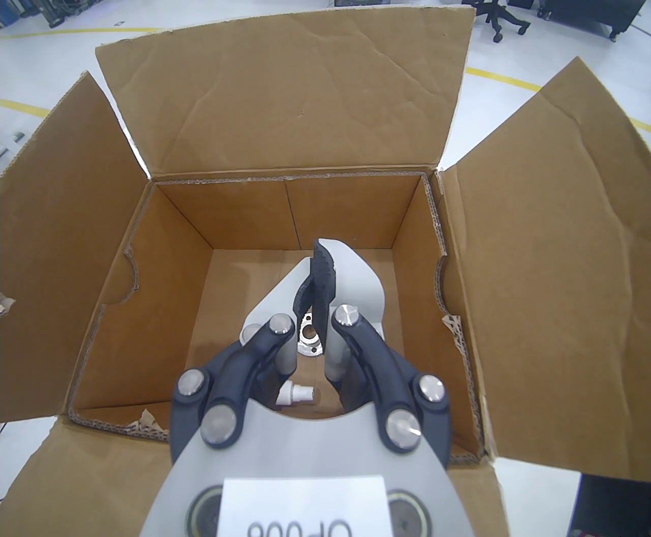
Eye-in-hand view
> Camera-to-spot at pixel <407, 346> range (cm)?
30.0
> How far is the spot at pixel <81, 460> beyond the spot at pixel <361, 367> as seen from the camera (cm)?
6.1
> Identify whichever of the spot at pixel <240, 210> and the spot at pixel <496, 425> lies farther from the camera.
spot at pixel <240, 210>
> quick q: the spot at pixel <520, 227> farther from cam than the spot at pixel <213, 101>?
nope
